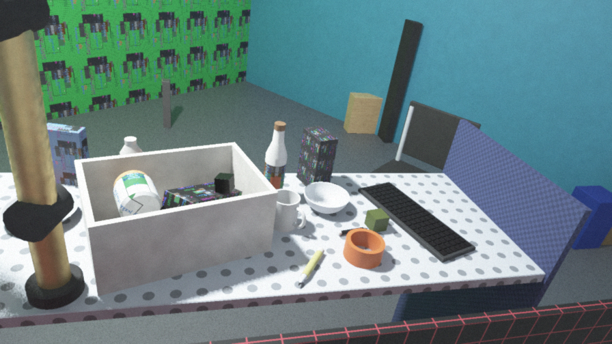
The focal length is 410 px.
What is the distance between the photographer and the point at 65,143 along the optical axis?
106.8cm

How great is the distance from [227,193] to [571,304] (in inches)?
29.88

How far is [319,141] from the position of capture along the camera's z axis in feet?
3.89

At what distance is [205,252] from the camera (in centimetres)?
90.4

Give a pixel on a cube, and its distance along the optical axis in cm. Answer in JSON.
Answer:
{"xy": [376, 220], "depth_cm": 110.7}

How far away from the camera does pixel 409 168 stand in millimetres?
2536

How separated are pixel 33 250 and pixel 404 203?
3.097 feet

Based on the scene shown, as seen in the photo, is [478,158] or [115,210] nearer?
[115,210]

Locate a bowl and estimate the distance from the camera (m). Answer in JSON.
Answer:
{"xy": [326, 197], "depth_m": 1.237}

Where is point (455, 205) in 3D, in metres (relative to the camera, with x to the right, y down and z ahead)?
(0.475, 0.108, 1.317)

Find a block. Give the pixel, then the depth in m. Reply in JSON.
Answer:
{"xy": [224, 183], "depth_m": 0.970}

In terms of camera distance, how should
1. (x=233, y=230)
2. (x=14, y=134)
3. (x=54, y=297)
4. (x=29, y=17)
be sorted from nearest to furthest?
1. (x=29, y=17)
2. (x=14, y=134)
3. (x=54, y=297)
4. (x=233, y=230)

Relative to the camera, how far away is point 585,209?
97.4 cm

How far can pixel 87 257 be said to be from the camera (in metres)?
0.90

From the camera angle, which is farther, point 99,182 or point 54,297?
point 99,182

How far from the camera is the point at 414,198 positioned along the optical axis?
1323 millimetres

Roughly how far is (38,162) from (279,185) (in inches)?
24.89

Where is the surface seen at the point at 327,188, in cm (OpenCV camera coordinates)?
(6.5, 4.8, 124.2)

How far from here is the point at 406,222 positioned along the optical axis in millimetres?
1166

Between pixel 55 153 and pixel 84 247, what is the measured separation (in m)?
0.31

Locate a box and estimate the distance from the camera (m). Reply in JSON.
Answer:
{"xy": [67, 151], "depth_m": 1.078}
